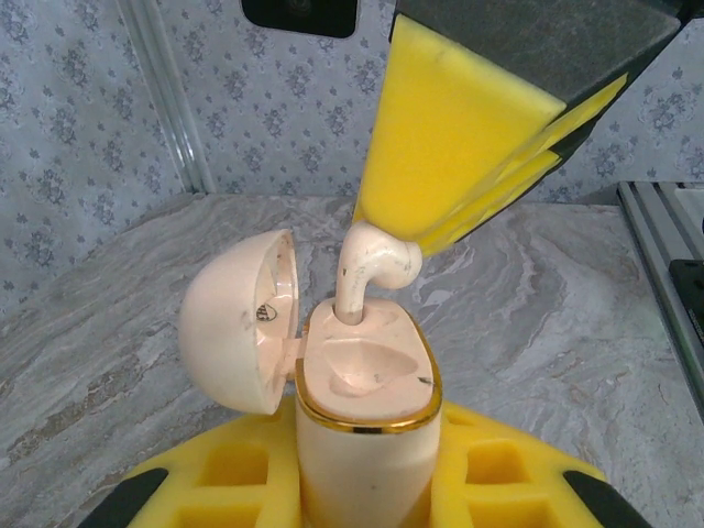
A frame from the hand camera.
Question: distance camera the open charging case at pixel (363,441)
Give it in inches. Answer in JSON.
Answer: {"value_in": 2.2}

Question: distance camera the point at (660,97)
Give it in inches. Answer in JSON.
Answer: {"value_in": 21.8}

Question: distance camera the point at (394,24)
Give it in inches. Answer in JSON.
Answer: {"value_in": 3.2}

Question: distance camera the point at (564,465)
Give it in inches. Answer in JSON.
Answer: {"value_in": 2.5}

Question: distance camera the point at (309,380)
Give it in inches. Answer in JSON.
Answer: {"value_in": 2.6}

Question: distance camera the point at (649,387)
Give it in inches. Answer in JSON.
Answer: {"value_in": 13.0}

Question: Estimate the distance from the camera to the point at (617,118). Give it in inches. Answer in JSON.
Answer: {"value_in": 22.8}

